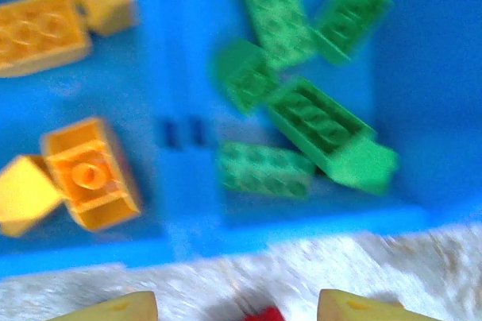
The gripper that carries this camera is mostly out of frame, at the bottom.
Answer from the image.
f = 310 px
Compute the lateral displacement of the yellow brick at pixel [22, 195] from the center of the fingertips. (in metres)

0.12 m to the left.

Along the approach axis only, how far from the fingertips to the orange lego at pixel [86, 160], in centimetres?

About 10 cm.

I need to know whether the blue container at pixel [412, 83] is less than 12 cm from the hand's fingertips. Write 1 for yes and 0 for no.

0

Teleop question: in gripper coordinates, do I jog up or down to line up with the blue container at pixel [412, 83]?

Up.

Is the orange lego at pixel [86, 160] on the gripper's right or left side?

Left.

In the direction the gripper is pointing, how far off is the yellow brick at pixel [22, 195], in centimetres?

About 9 cm.

